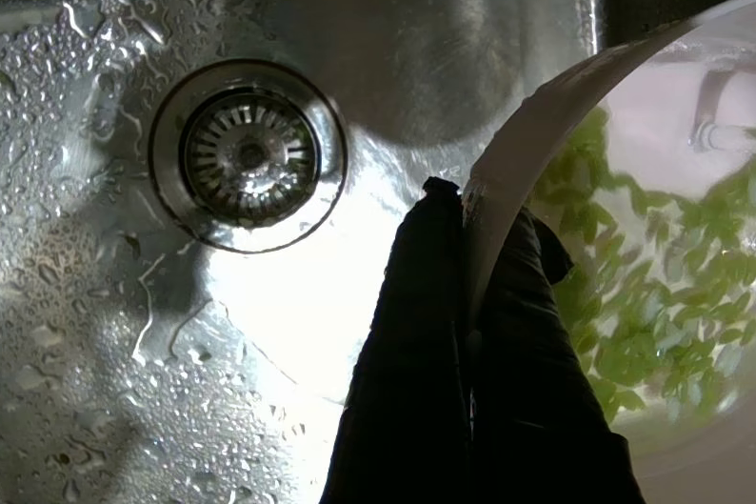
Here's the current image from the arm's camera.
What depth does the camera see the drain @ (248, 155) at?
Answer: About 14.4 inches from the camera.
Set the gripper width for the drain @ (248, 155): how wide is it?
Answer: Approximately 4.4 inches.
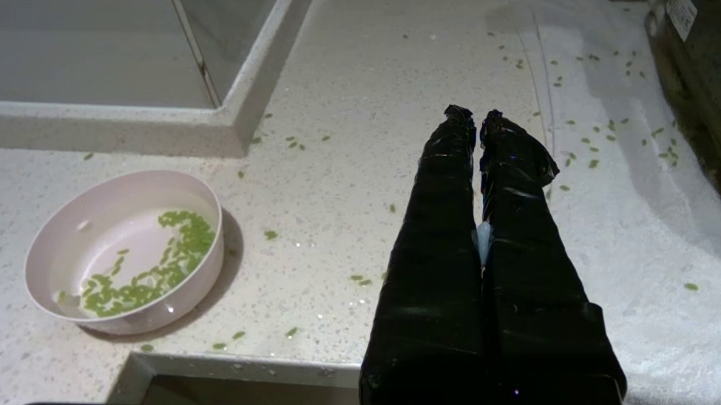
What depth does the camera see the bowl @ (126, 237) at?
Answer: About 13.7 inches from the camera.
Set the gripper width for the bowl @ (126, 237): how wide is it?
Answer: Approximately 4.7 inches.
